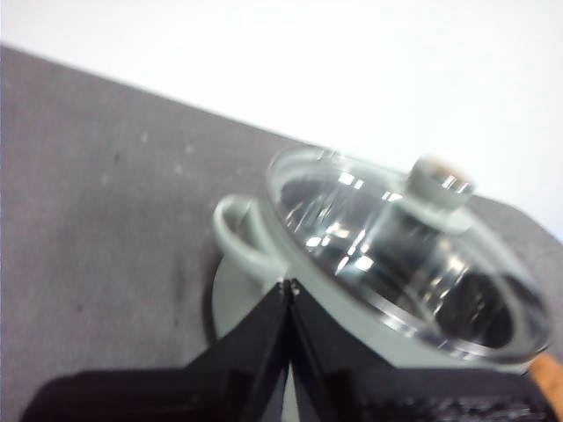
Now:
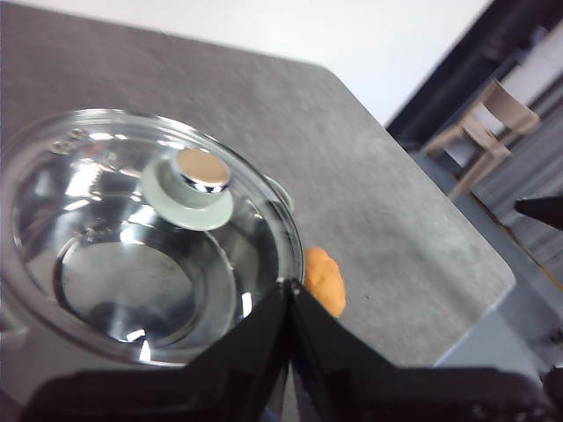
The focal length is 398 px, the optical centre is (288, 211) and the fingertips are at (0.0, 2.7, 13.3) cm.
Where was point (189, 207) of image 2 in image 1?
[433, 204]
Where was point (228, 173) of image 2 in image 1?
[471, 181]
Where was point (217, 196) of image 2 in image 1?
[461, 199]
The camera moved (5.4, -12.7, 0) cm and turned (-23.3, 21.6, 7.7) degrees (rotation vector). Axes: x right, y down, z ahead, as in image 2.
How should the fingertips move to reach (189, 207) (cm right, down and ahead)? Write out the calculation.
Match in image 1: (433, 204)
Lens distortion: small
Without the rotation = (433, 204) rotated by (23.3, -21.6, -7.7) degrees = (268, 25)
Shift in y = 25 − 207 = -182 px
Pixels from centre = 25 − 211 = -186 px
Depth = (focal length × move down − pixels from centre × move ahead) / shift = (398 × (-12.7) − (-186) × 0) / (-182) = (-5054.6 − 0) / (-182) = -5054.6 / (-182) = 27.8 cm
Right of the camera = (x − centre x) × depth / focal length = (189 − 288) × 27.8 / 398 = -6.9 cm
Down from the camera = (y − centre y) × depth / focal length = (207 − 211) × 27.8 / 398 = -0.3 cm
From the fingertips = (right, down, depth) − fingertips = (-6.9, -0.3, 27.8) − (0.0, 2.7, 13.3) = (-6.9, -3.0, 14.5) cm
Between the fingers? no
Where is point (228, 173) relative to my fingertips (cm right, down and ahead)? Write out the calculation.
Match in image 1: (471, 181)
Lens distortion: small
Without the rotation = (471, 181) rotated by (23.3, -21.6, -7.7) degrees = (303, -3)
Shift in y = -3 − 173 = -176 px
Pixels from centre = -3 − 211 = -214 px
Depth = (focal length × move down − pixels from centre × move ahead) / shift = (398 × (-12.7) − (-214) × 0) / (-176) = (-5054.6 − 0) / (-176) = -5054.6 / (-176) = 28.7 cm
Right of the camera = (x − centre x) × depth / focal length = (228 − 288) × 28.7 / 398 = -4.3 cm
Down from the camera = (y − centre y) × depth / focal length = (173 − 211) × 28.7 / 398 = -2.7 cm
From the fingertips = (right, down, depth) − fingertips = (-4.3, -2.7, 28.7) − (0.0, 2.7, 13.3) = (-4.3, -5.4, 15.4) cm
Between the fingers? no
